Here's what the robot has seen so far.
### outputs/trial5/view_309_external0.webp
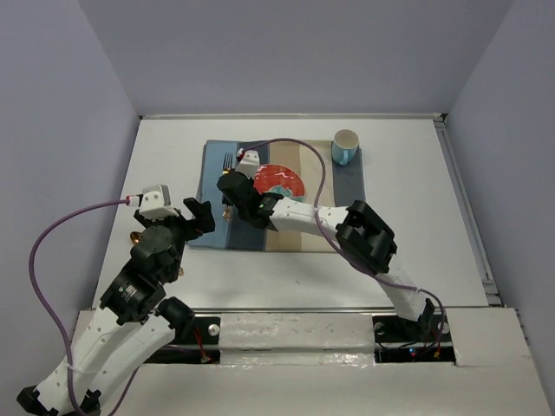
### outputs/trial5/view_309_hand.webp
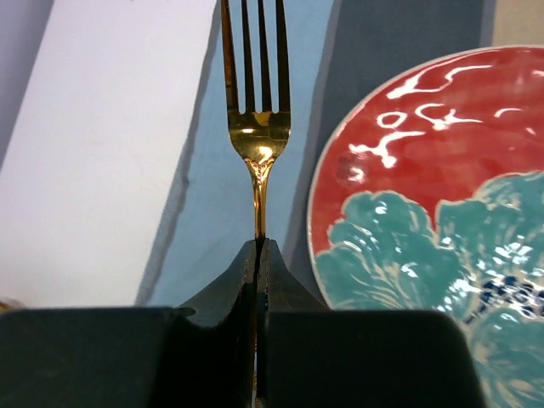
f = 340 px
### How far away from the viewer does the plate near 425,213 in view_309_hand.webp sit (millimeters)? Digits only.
214

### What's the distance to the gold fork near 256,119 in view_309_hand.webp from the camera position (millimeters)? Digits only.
136

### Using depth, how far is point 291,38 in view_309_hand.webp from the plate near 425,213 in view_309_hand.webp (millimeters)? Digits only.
178

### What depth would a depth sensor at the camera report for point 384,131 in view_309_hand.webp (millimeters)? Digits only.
226

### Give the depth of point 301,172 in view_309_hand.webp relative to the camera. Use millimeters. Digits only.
250

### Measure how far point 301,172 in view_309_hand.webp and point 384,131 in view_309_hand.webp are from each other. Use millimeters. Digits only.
65

